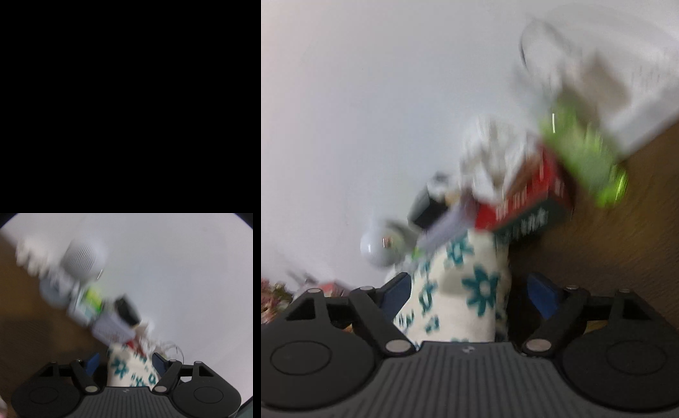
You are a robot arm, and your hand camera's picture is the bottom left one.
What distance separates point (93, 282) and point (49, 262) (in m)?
0.11

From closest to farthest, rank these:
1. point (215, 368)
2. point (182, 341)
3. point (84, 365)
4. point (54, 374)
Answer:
1. point (54, 374)
2. point (84, 365)
3. point (182, 341)
4. point (215, 368)

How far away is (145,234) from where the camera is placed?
193 millimetres

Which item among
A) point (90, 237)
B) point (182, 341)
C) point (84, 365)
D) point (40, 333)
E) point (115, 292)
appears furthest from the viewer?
point (182, 341)

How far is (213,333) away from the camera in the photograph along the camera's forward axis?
0.48 m

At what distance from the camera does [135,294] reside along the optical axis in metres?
0.29

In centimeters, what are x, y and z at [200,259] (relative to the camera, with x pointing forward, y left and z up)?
(24.1, -20.4, 18.4)

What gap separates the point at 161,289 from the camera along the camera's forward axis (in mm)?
295

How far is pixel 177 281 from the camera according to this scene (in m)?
0.28

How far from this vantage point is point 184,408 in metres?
0.04

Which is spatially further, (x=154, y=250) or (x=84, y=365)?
(x=154, y=250)

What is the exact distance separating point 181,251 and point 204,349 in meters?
0.58

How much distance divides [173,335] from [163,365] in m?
0.34

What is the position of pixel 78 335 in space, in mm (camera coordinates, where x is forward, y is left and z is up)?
(194, 87, -20)

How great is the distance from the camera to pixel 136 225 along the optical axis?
0.18 m

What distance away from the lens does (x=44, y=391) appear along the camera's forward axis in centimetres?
4.5

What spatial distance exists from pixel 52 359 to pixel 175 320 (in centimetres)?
36.8

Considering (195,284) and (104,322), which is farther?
(195,284)

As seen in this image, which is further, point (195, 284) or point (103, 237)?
point (195, 284)

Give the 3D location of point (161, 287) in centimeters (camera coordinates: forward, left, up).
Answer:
(29.1, -9.2, 9.9)

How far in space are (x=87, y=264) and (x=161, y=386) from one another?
0.19m

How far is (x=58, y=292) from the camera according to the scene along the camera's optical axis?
185 mm

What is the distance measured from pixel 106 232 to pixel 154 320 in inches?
11.22
